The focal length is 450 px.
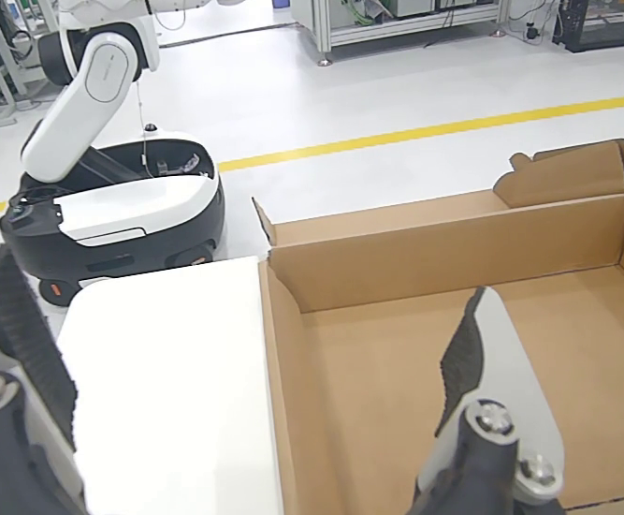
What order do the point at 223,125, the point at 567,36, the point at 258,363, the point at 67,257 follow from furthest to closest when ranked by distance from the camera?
1. the point at 567,36
2. the point at 223,125
3. the point at 67,257
4. the point at 258,363

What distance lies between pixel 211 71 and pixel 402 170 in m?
1.928

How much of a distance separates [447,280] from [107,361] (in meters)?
0.316

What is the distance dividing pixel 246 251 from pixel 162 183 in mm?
408

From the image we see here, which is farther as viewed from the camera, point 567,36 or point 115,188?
point 567,36

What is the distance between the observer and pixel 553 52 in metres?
2.785

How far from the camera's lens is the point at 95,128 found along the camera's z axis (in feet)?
4.073

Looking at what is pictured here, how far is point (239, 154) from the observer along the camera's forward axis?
2.214 meters

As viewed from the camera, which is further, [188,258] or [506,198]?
[188,258]

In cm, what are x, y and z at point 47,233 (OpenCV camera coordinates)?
(-77.4, -7.2, 121.4)

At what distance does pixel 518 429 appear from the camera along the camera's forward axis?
9.1 centimetres

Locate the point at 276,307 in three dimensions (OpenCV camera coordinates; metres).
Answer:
(-0.027, 0.038, 0.339)

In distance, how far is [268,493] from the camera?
0.303 m

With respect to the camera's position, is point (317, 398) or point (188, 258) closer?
point (317, 398)

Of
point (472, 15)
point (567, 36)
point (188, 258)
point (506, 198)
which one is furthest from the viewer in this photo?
point (472, 15)

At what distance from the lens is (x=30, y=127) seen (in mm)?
2873

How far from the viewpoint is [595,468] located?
291 mm

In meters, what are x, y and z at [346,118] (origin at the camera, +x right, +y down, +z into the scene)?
(0.177, -0.724, 2.401)

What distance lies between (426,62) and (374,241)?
9.230 ft

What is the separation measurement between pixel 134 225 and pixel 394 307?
41.46 inches

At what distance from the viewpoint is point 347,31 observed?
3.018 metres

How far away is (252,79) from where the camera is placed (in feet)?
9.851

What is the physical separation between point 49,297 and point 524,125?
2115 mm
